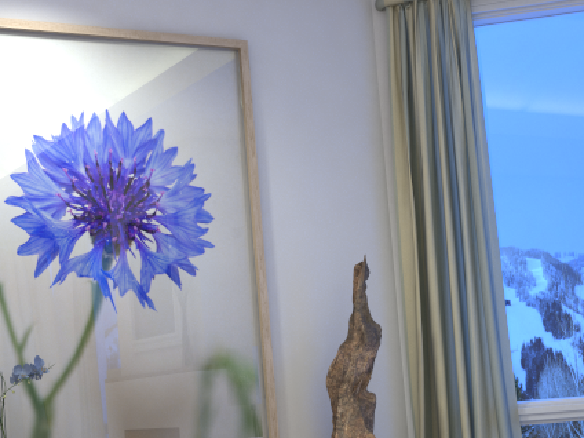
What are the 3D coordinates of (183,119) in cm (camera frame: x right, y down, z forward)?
(-37, -34, 429)

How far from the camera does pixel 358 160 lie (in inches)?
183

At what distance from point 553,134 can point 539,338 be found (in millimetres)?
774

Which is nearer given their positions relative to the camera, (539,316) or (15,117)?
(15,117)

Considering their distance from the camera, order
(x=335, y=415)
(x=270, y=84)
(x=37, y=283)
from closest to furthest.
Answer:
(x=37, y=283)
(x=335, y=415)
(x=270, y=84)

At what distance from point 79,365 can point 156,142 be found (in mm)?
817

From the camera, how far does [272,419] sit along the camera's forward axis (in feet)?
13.9

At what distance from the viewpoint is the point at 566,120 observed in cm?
464

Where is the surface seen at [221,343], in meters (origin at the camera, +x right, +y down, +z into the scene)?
(-0.25, 0.43, 4.22)

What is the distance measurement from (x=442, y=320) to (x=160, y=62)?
1.38 meters

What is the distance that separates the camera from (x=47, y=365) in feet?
12.8

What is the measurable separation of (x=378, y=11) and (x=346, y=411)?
158 cm

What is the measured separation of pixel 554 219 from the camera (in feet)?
15.1

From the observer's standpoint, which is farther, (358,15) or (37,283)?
(358,15)

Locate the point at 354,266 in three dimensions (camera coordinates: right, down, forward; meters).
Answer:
(0.22, 0.17, 4.35)

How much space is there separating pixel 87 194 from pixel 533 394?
1810 mm

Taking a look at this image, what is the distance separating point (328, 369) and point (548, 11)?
1615mm

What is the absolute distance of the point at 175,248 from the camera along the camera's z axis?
165 inches

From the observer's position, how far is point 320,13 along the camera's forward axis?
15.3ft

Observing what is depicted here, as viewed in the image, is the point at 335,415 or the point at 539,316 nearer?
the point at 335,415

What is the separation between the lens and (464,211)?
452cm

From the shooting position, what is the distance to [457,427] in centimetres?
448

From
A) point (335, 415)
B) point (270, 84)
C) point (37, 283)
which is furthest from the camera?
point (270, 84)
